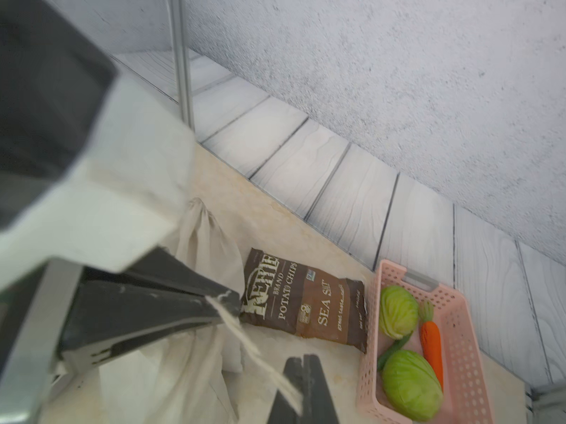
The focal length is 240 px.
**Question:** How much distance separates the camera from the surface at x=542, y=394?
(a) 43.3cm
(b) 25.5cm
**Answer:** a

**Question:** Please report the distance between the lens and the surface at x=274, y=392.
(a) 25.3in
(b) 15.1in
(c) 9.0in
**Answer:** b

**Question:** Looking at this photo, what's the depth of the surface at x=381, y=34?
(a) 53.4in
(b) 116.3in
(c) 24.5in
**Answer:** c

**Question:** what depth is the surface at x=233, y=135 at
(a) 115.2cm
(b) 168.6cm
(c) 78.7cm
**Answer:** c

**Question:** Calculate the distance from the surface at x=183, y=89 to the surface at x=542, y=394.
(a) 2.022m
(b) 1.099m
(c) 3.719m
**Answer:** b

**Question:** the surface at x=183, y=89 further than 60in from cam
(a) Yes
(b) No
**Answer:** b

